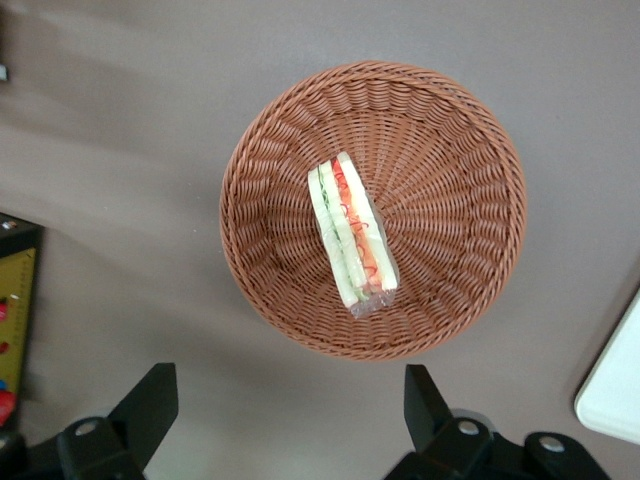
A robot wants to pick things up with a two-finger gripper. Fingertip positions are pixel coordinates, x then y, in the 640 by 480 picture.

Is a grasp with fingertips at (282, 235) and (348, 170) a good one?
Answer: No

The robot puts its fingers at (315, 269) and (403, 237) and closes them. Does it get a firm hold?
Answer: Yes

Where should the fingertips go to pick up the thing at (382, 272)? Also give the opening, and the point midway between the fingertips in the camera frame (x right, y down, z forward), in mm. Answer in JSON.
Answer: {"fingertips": [[318, 265], [397, 233]], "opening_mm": 74, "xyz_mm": [30, 4, 338]}

